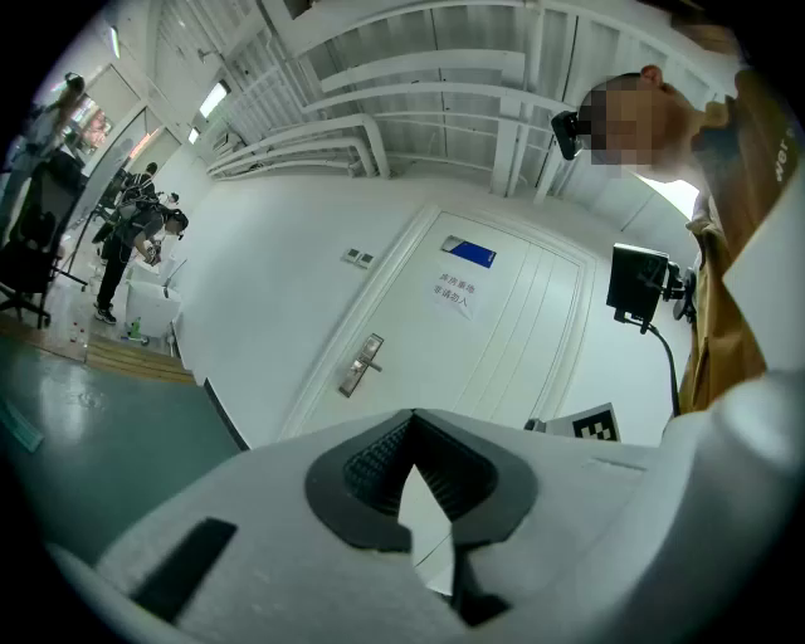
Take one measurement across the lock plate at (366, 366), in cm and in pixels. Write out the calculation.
True span ≈ 33.3 cm
Opposite edges: (347, 396), (383, 338)
Apparent span = √((383 - 347)² + (396 - 338)²) = 68 px
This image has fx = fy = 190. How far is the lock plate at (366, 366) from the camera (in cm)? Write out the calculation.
Depth = focal length × true span / apparent span = 190 × 33.3 / 68 = 93.0 cm
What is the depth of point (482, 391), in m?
0.77
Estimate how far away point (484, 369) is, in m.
0.79
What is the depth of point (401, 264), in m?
1.02
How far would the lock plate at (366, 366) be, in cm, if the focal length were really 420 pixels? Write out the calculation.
Depth = focal length × true span / apparent span = 420 × 33.3 / 68 = 205.7 cm
